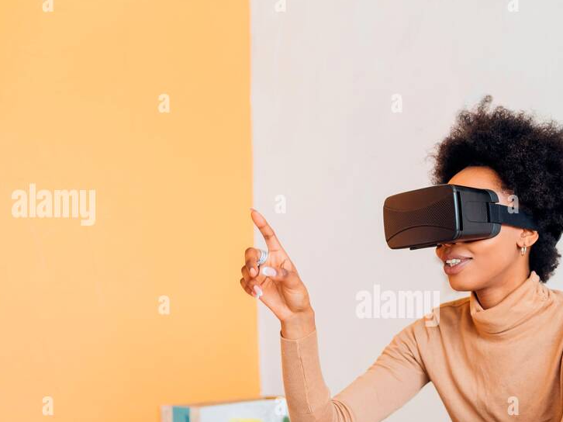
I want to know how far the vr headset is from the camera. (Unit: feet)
About 5.4 ft from the camera.
